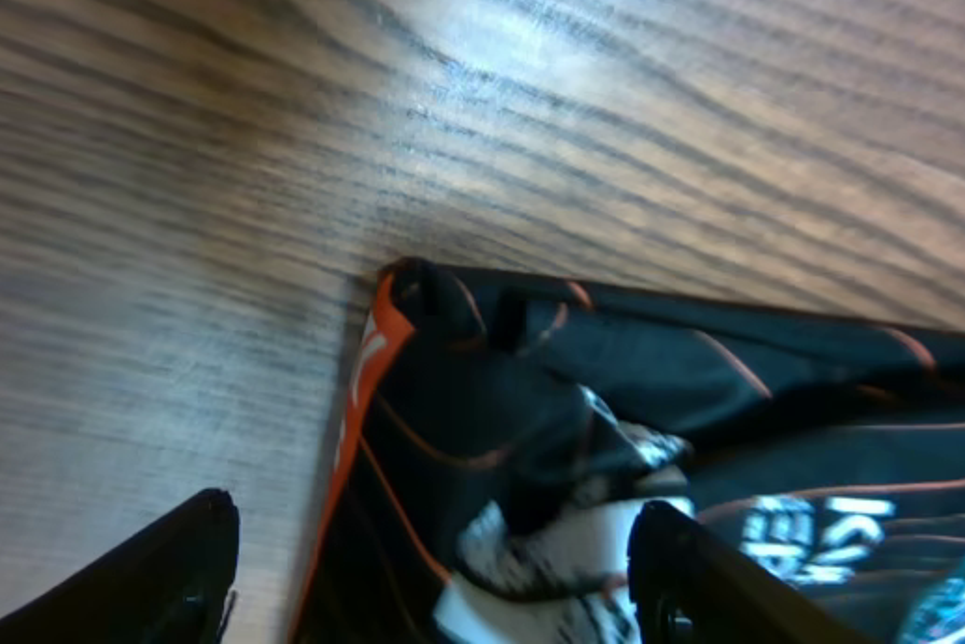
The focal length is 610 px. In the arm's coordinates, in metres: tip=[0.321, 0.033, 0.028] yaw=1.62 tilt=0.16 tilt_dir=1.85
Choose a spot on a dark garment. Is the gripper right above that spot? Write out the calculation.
Dark garment: pixel (643, 400)
Going straight down, the gripper lands at: (414, 429)
Gap right in the image ≈ 0.050 m
Gap up in the image ≈ -0.001 m
Image right, in the arm's axes = (cos(yaw), sin(yaw)) = (cos(1.62), sin(1.62)) = (-0.049, 0.999)
Image up, in the arm's axes = (-sin(yaw), cos(yaw)) = (-0.999, -0.049)
Move = gap right * image right + gap up * image up = 0.050 * (-0.049, 0.999) + (-0.001) * (-0.999, -0.049) = (-0.001, 0.050) m
Goal = tip + move = (0.321, 0.033) + (-0.001, 0.050) = (0.320, 0.083) m
Distance to move = sqrt((-0.001)^2 + 0.050^2) = 0.050 m
Lined up (within 0.02 m)? 0.050 >= 0.02, so no
